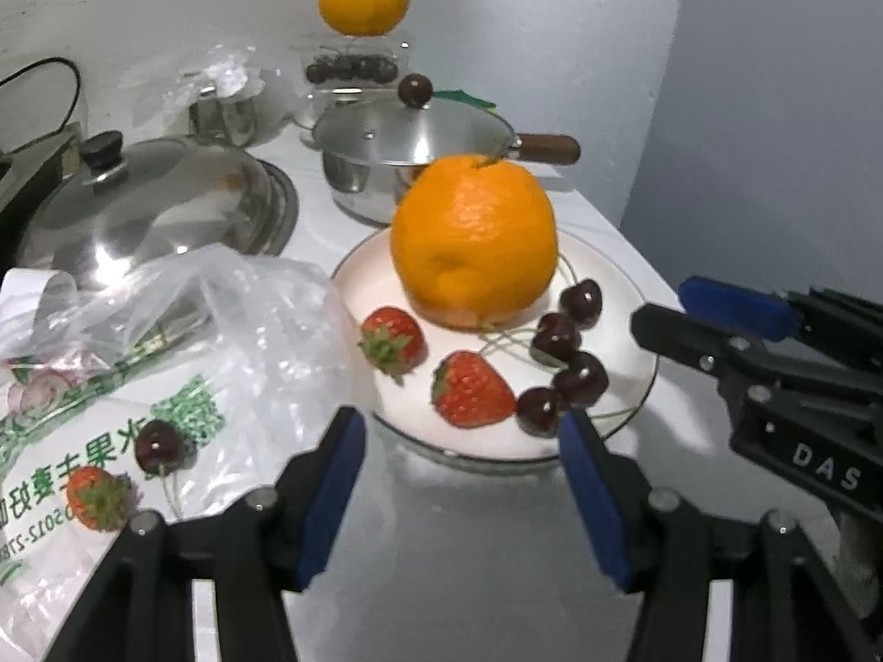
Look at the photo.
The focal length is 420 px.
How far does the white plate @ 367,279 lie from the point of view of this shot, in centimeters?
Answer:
25.0
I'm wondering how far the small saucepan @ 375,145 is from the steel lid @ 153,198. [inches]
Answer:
6.7
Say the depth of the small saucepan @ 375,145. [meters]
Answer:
0.278
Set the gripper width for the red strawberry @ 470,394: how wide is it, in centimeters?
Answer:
3.8
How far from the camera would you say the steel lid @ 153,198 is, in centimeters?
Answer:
23.7
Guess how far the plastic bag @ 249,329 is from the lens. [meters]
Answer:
0.173
